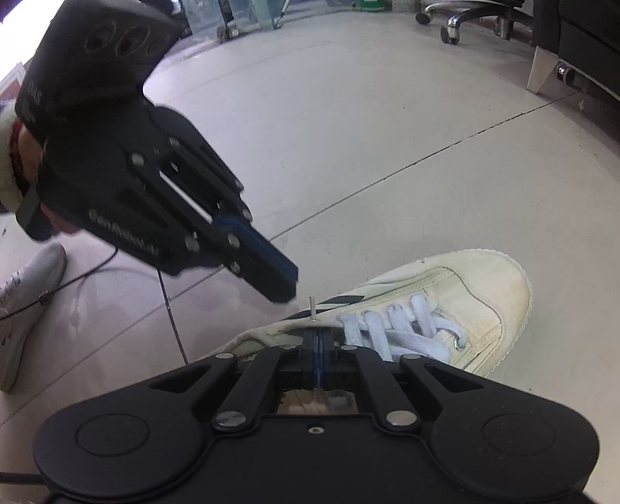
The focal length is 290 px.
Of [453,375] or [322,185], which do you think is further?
[322,185]

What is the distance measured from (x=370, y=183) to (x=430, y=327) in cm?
17.1

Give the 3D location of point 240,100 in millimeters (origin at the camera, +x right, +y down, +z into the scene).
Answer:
(-132, -292, 431)

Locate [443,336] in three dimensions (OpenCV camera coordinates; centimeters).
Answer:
(6.6, 3.6, 13.4)

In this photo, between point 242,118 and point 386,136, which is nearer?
point 386,136

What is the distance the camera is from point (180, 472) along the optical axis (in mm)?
37

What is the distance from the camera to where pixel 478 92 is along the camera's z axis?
383 mm

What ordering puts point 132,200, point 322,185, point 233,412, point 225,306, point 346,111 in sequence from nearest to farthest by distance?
1. point 233,412
2. point 132,200
3. point 225,306
4. point 322,185
5. point 346,111

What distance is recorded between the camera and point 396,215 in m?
0.241

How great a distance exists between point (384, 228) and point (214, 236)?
6.15 inches

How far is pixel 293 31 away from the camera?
2.679 feet

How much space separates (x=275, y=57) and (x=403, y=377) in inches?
30.35

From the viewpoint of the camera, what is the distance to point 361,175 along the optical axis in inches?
10.80

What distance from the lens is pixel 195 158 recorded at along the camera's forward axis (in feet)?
0.456

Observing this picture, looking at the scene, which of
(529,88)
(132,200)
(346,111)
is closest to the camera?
(132,200)

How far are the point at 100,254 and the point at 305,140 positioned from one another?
28.1 cm

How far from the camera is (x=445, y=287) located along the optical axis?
0.486 feet

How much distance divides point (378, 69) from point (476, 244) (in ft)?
1.447

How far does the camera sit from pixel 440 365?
0.271 ft

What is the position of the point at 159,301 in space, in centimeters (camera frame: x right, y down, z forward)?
(-13.5, 3.0, 22.1)

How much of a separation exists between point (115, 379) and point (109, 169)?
0.183 meters

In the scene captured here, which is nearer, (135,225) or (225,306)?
(135,225)

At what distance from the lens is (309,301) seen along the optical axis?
0.205m
